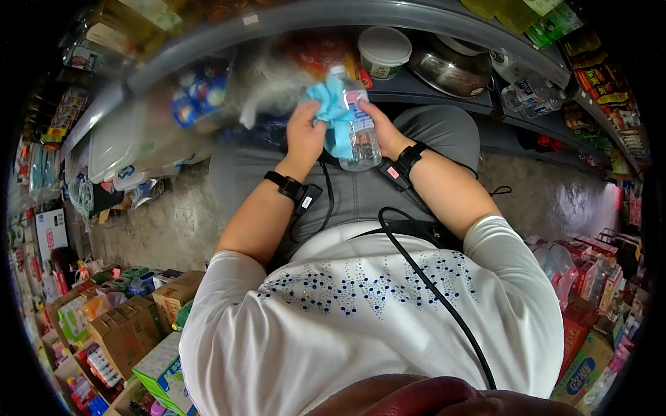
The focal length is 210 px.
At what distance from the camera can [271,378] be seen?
0.151 metres

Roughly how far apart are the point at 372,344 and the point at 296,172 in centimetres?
33.2

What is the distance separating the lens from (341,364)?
0.157 metres

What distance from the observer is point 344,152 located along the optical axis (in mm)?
393

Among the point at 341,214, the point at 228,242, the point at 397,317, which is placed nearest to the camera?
the point at 397,317

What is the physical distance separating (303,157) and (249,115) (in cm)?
20.8

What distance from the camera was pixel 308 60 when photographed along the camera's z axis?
435mm

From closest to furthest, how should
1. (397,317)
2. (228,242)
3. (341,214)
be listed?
(397,317)
(228,242)
(341,214)

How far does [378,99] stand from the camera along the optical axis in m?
0.524

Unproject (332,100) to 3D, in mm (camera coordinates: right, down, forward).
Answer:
(-2, -213, 335)

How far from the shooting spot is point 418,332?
6.81 inches

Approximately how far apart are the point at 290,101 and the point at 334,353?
0.536 metres

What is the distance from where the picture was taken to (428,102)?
490 millimetres

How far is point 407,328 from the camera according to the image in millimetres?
180

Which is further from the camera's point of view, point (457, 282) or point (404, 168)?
point (404, 168)

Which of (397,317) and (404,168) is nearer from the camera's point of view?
(397,317)

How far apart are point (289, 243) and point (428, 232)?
0.290 meters

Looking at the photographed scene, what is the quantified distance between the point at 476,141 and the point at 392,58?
29.4 cm

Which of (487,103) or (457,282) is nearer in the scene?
(457,282)

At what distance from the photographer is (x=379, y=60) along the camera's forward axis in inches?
14.57

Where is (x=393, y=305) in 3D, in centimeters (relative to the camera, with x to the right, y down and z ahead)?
(6.4, 9.0, 20.8)

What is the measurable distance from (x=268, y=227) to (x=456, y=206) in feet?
1.208

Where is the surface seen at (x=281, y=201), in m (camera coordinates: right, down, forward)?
(-0.104, -0.038, 0.410)
